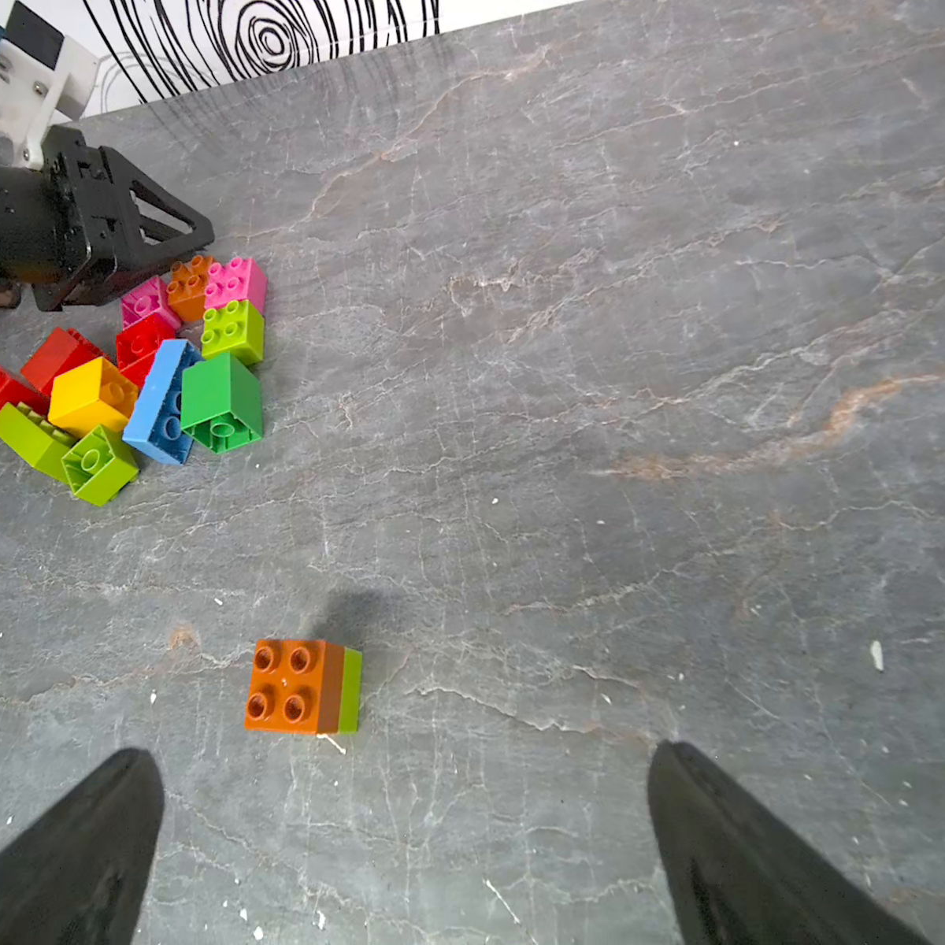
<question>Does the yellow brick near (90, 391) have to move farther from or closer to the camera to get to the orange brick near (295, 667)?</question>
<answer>closer</answer>
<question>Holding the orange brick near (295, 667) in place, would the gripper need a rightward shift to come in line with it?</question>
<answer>no</answer>
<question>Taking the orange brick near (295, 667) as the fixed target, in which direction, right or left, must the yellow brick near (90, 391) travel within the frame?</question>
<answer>right</answer>
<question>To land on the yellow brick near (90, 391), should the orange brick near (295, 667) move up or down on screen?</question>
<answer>up</answer>
